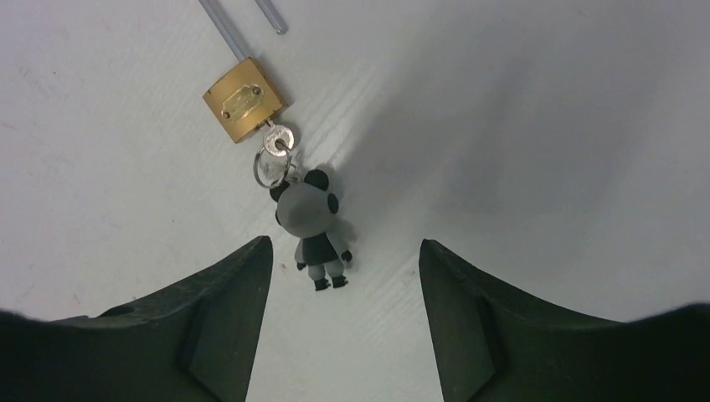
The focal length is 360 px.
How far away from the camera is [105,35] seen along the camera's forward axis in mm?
178

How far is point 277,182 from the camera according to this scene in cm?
17.1

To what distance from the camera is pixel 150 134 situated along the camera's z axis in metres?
0.189

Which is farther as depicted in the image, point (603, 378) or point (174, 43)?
point (174, 43)

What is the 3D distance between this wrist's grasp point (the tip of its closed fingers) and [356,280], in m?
0.046

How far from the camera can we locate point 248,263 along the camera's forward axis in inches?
4.45

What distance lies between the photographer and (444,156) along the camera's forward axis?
16.2cm

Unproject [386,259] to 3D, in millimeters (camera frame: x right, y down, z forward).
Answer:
(17, 29, 182)

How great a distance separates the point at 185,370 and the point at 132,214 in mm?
166

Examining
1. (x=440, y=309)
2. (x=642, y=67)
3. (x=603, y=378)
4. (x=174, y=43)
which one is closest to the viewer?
(x=603, y=378)

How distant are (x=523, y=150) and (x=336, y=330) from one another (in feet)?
0.434

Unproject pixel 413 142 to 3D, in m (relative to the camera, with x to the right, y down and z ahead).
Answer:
(0.027, -0.026, 0.163)

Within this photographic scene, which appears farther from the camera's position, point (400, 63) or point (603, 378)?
point (400, 63)

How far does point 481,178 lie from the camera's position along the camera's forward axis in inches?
6.34

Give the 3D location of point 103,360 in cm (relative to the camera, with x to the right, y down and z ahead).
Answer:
(-3.5, 2.2, 5.0)

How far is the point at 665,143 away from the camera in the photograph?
0.468ft

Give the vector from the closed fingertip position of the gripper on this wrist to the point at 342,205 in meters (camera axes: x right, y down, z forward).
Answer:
(-0.002, -0.016, 0.029)

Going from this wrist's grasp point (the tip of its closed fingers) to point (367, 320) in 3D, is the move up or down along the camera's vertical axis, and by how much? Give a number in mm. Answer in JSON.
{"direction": "down", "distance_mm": 46}

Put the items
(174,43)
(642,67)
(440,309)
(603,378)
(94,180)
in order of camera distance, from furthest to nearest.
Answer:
(94,180), (174,43), (642,67), (440,309), (603,378)

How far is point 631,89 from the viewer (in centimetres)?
14.0

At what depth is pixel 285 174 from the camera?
0.171 meters

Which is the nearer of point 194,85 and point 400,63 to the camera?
point 400,63

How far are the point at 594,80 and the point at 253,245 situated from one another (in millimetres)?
145

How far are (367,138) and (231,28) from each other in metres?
0.080

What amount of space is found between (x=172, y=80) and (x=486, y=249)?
172 mm

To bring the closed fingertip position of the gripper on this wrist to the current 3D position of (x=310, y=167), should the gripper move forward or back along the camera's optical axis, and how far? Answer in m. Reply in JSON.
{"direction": "forward", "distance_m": 0.026}

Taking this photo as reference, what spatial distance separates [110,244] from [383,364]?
0.175 meters
